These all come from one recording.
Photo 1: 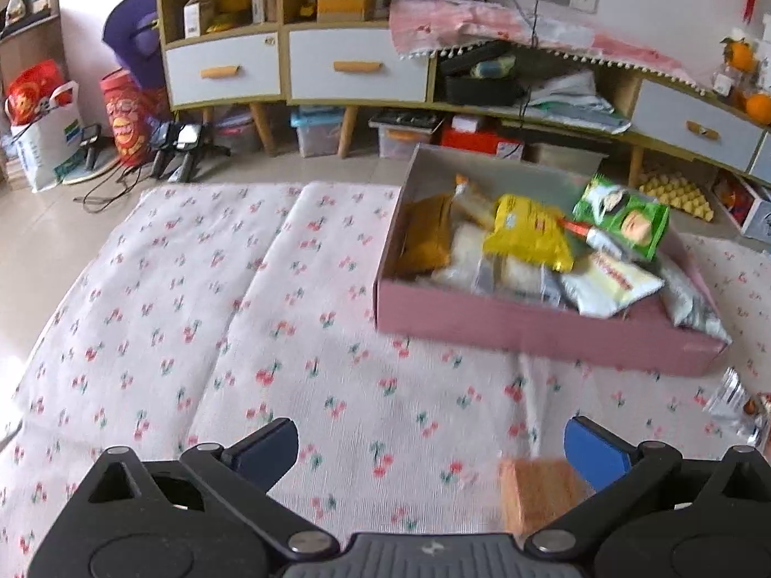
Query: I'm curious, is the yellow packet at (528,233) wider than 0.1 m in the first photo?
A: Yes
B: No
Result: B
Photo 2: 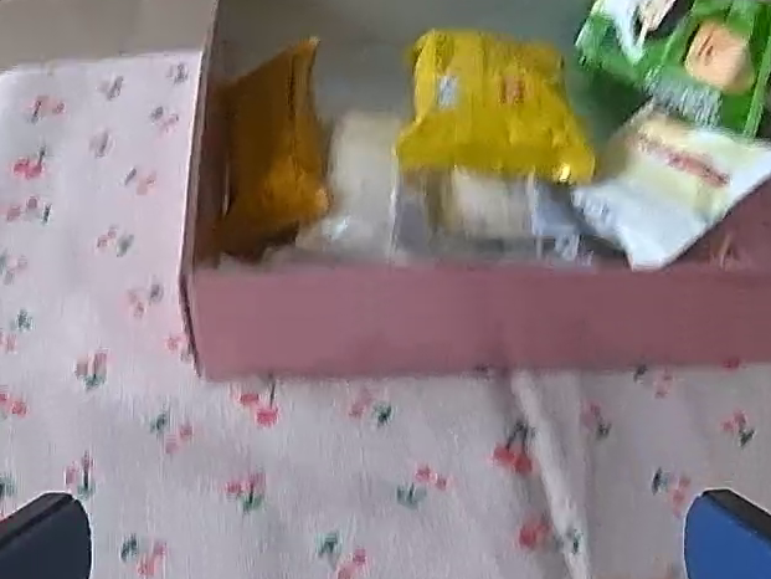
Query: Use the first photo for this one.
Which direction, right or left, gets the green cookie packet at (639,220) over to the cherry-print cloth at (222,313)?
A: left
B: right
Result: A
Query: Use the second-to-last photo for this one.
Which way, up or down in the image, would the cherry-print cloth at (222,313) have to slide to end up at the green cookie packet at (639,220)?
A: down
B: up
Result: B
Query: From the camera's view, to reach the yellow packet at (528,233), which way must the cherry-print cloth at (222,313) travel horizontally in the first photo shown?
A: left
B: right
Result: B
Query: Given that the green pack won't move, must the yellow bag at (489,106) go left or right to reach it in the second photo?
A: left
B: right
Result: B
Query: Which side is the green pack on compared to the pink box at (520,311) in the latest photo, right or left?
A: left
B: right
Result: B
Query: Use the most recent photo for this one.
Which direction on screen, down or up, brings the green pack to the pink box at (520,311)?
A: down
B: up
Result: A
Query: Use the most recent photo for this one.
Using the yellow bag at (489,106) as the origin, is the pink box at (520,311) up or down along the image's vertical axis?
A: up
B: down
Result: B
